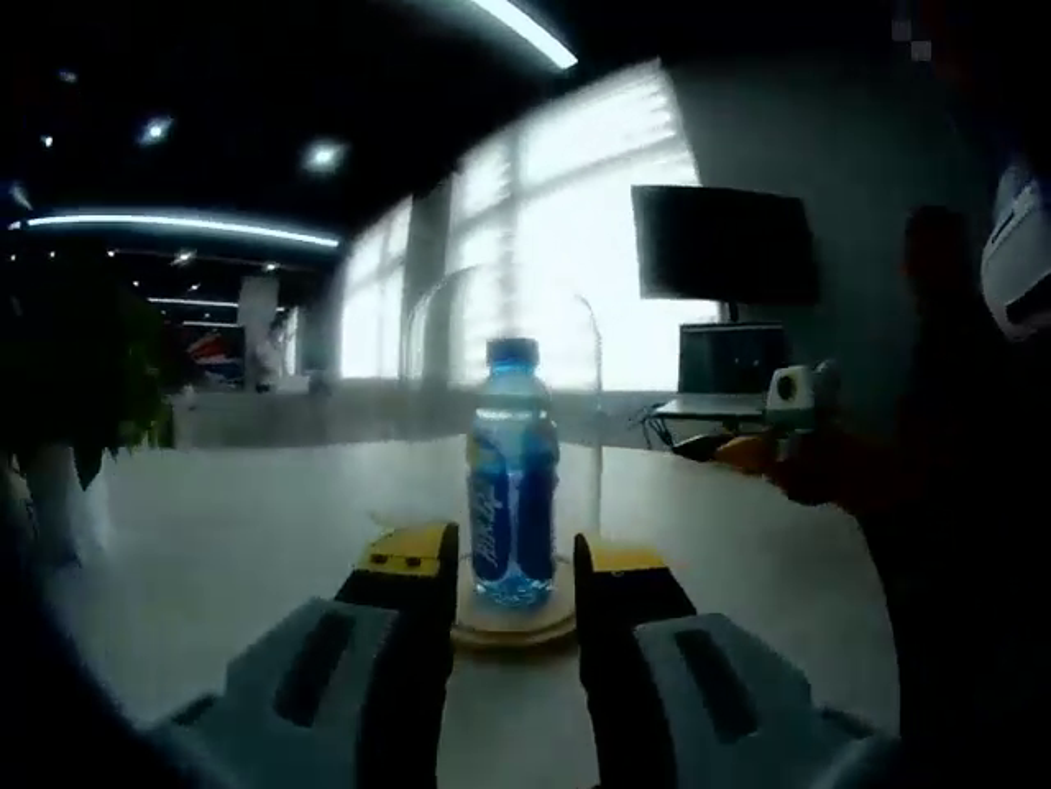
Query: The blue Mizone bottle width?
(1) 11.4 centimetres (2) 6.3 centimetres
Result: (2) 6.3 centimetres
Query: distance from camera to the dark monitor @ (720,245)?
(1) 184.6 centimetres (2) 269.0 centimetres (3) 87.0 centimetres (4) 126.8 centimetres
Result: (3) 87.0 centimetres
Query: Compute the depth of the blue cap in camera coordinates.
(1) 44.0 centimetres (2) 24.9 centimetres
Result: (2) 24.9 centimetres
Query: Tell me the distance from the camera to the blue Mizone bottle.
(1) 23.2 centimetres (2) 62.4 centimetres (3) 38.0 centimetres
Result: (1) 23.2 centimetres
